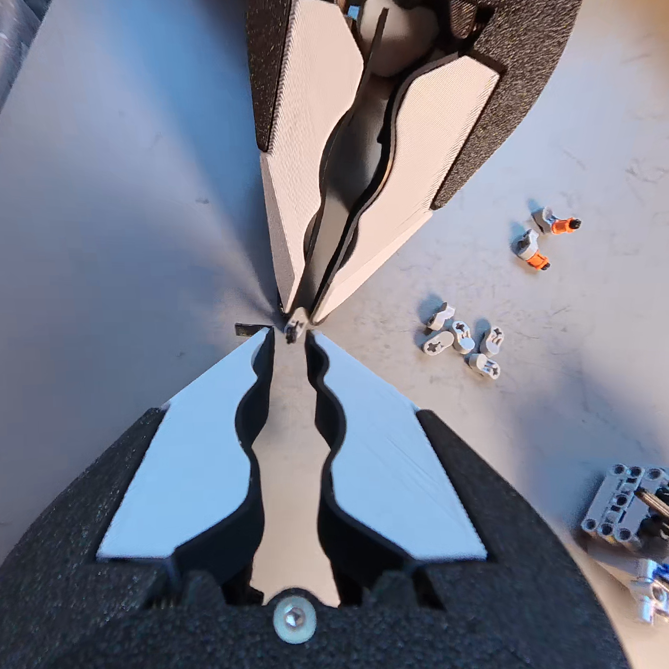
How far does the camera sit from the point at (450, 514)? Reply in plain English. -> Its depth is about 70 mm.
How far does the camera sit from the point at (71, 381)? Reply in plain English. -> Its depth is about 143 mm.
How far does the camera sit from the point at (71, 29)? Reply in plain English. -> Its depth is about 176 mm.
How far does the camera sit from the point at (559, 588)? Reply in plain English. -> Its depth is about 59 mm.
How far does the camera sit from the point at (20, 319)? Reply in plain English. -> Its depth is about 142 mm.
